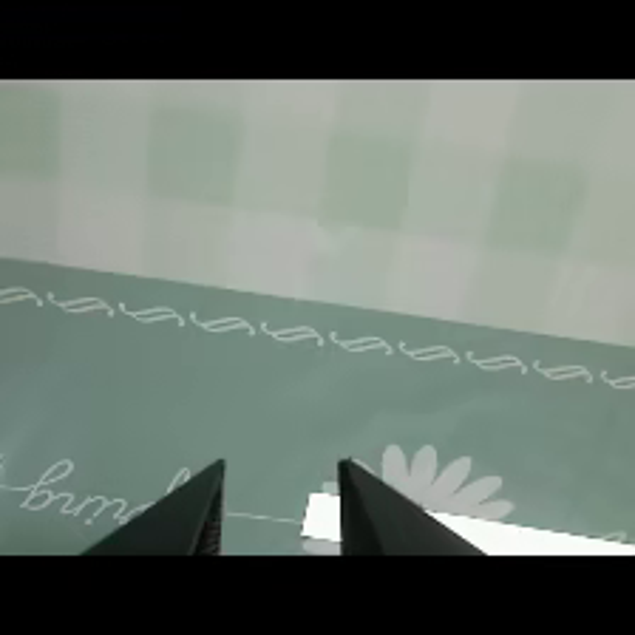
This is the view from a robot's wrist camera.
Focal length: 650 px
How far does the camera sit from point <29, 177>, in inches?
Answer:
12 in.
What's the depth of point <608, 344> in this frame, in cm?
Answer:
33 cm.
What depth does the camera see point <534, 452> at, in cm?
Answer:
36 cm.
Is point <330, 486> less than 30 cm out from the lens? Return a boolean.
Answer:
False
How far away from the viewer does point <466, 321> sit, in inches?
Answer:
13 in.
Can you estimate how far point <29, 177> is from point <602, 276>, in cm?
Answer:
28 cm.
